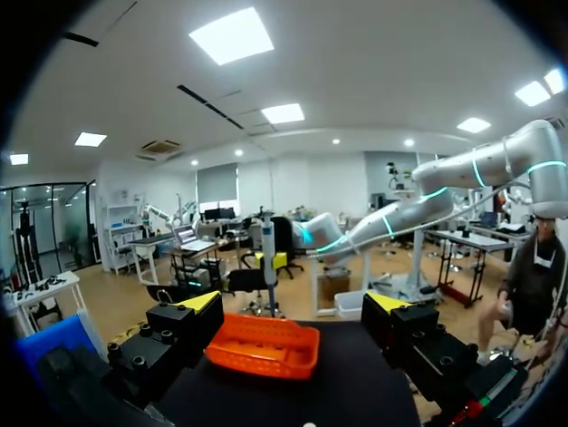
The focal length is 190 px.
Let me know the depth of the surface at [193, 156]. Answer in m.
4.203 m
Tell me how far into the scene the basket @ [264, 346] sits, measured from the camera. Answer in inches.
17.8 in
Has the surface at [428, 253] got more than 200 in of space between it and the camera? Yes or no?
no
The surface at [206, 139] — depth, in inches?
139.5 in
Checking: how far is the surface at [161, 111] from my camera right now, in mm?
2030 mm
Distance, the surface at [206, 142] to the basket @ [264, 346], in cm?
415.8 cm
